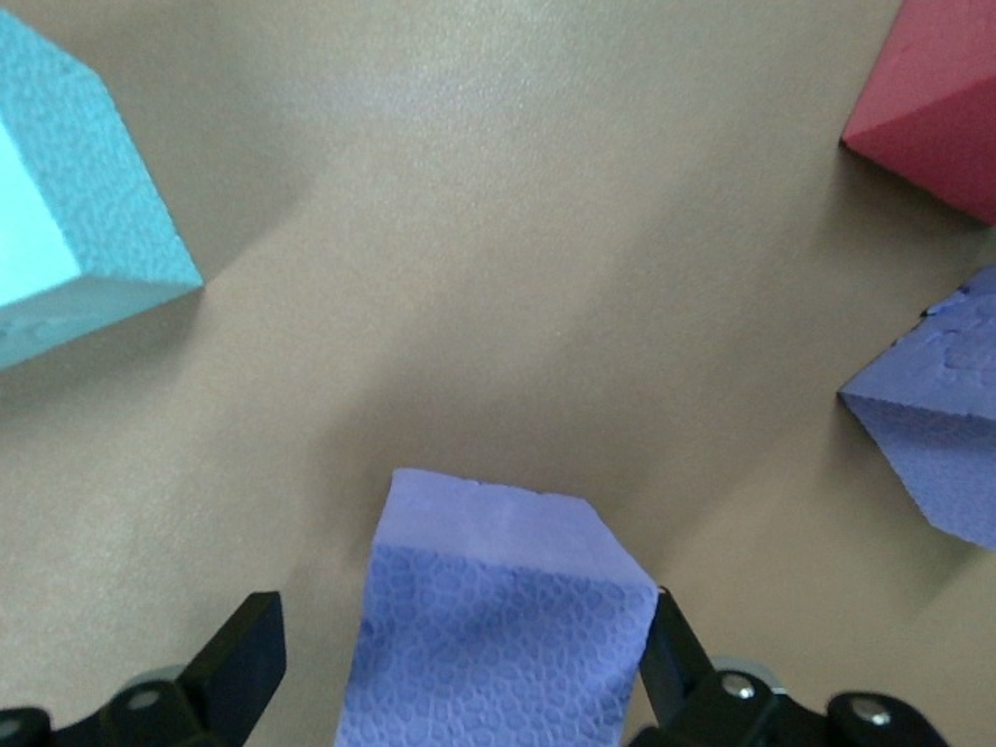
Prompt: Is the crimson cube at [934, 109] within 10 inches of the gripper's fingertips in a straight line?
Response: Yes

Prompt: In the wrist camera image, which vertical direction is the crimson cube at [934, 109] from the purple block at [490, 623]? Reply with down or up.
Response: Up

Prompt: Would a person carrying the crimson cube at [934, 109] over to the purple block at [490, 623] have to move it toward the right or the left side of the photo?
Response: Left

